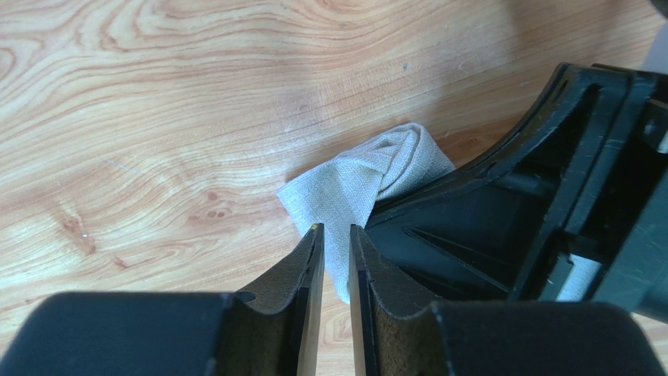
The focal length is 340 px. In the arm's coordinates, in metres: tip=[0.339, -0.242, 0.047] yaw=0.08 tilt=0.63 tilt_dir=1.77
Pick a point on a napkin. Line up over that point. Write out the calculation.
Napkin: pixel (369, 176)
Going straight down, the gripper lands at: (339, 224)
Error right in the picture ≈ 0.013 m
Error up in the picture ≈ 0.025 m
Picture right, in the arm's axes = (cos(yaw), sin(yaw)) = (cos(0.08), sin(0.08)) = (0.997, 0.080)
Picture up, in the arm's axes = (-sin(yaw), cos(yaw)) = (-0.080, 0.997)
Move = error right × picture right + error up × picture up = 0.013 × (0.997, 0.080) + 0.025 × (-0.080, 0.997) = (0.011, 0.026) m
New position = tip + move = (0.339, -0.242) + (0.011, 0.026) = (0.350, -0.216) m
Distance to move = √(0.011² + 0.026²) = 0.028 m
Lined up already (within 0.02 m)? 0.028 ≥ 0.02, so no
